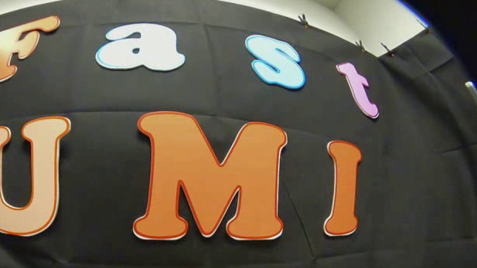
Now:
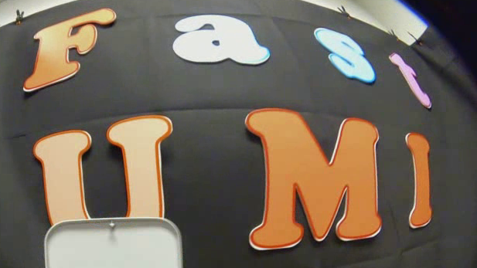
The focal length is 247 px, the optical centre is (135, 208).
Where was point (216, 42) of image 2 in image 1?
[136, 50]
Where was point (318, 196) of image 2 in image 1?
[206, 194]
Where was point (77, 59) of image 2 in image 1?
[16, 63]
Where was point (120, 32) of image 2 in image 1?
[58, 39]
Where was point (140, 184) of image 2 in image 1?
[41, 175]
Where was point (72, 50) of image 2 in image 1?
[14, 55]
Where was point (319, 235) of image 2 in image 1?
[206, 232]
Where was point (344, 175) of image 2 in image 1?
[237, 176]
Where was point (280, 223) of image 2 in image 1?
[163, 216]
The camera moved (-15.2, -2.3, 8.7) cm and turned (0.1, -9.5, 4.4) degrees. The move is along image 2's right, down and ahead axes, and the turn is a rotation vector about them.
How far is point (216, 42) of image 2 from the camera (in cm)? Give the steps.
Same point in image 1: (136, 50)
Lens distortion: too large to triangulate
Depth ≈ 48.8 cm
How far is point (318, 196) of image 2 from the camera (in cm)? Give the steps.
Same point in image 1: (206, 194)
Lens distortion: too large to triangulate
Depth ≈ 44.0 cm
